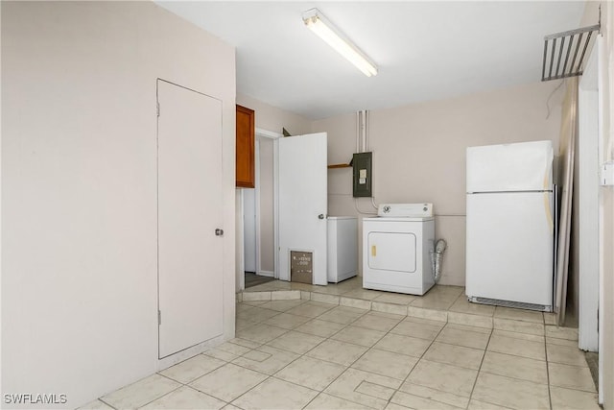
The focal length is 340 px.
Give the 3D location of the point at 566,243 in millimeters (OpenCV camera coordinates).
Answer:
(2272, 336, 2982)

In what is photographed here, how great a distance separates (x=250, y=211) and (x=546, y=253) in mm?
4011

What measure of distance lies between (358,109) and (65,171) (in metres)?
3.97

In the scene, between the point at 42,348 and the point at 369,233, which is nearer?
the point at 42,348

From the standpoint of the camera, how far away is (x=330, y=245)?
465cm

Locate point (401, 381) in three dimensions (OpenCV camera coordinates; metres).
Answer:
(0.62, 1.16, 2.23)

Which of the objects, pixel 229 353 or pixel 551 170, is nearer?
pixel 229 353

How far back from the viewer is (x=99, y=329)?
6.74 ft

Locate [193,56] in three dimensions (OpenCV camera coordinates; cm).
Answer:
(-89, -116, 267)

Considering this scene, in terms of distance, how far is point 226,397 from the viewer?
2.05m

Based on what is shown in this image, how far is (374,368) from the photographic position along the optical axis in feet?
7.98

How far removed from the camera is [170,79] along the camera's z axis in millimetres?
2496

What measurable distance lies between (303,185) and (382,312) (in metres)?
1.98

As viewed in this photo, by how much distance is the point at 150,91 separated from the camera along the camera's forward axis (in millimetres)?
2365

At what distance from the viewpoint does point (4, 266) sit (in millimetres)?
1689

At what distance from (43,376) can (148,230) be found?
959 millimetres

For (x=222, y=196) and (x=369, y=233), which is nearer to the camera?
(x=222, y=196)

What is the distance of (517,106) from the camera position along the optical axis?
13.4 ft

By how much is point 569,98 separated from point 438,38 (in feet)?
4.91

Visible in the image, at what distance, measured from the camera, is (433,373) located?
2.35 meters

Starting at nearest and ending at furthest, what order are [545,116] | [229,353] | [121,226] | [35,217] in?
1. [35,217]
2. [121,226]
3. [229,353]
4. [545,116]

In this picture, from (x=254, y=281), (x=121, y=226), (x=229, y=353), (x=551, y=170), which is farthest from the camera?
(x=254, y=281)

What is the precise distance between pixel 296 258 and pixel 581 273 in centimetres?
318
